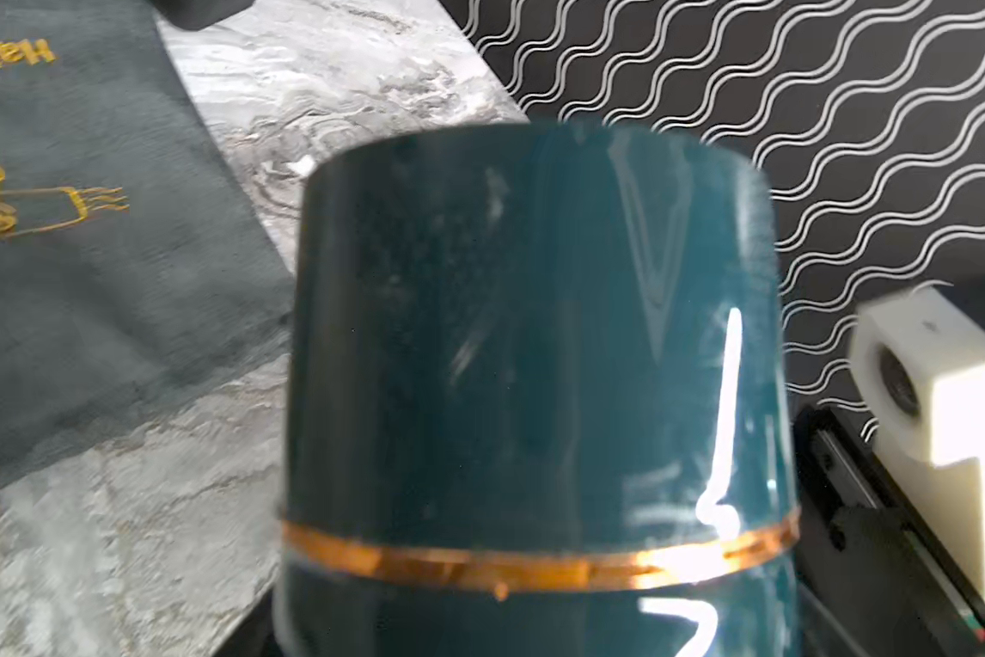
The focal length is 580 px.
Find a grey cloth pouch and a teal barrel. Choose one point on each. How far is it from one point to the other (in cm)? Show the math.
Grey cloth pouch: at (8, 269), depth ≈ 26.7 cm
Teal barrel: at (535, 585), depth ≈ 5.6 cm
Offset in the image plane ≈ 24.8 cm
Depth offset = 26.7 − 5.6 = 21.1 cm
Straight-line distance = √(offset in the image plane² + depth offset²) = √(24.8² + 21.1²) = 32.6 cm
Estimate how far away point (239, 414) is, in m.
0.305
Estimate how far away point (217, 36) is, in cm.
41.0
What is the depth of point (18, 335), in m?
0.258
